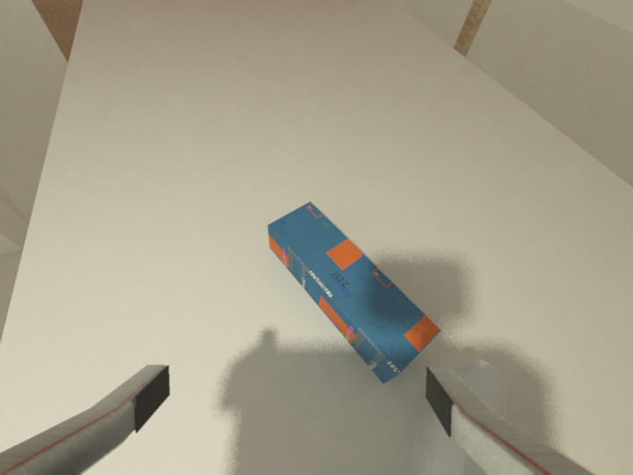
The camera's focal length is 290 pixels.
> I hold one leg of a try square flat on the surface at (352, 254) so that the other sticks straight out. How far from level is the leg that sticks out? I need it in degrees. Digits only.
90
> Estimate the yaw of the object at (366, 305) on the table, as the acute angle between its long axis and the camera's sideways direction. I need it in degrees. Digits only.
51
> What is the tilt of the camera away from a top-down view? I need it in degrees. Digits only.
35
